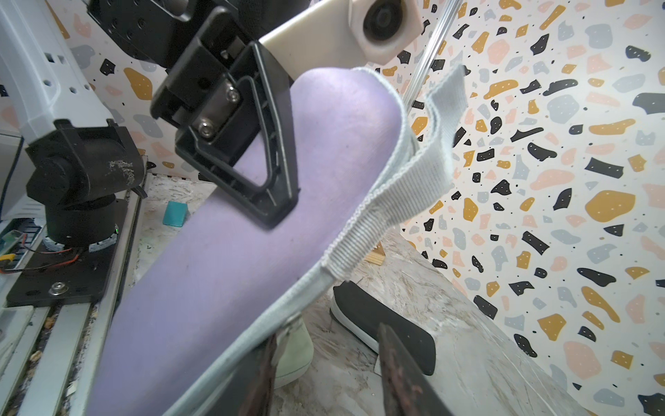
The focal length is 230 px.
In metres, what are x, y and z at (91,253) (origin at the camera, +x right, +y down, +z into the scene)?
(-0.304, 0.057, 0.300)

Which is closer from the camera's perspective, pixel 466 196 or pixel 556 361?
pixel 556 361

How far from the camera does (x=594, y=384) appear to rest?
1.498 feet

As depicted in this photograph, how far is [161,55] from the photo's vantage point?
0.169 m

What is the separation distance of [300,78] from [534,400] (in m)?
0.608

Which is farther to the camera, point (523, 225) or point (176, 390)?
point (523, 225)

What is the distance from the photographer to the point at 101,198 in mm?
296

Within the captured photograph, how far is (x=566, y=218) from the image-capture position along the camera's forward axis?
508 millimetres

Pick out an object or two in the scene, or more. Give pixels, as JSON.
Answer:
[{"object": "grey strap", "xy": [414, 172]}]

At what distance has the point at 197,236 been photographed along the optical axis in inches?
4.38

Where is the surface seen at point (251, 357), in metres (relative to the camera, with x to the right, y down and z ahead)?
(-0.025, 0.046, 0.077)

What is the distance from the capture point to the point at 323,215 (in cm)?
8.1

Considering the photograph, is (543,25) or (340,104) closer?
(340,104)

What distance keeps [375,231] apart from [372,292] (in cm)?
43.7

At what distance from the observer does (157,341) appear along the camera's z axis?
0.091 meters

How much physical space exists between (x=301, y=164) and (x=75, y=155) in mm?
278

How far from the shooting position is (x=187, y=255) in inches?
4.31

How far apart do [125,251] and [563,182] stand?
0.843 meters
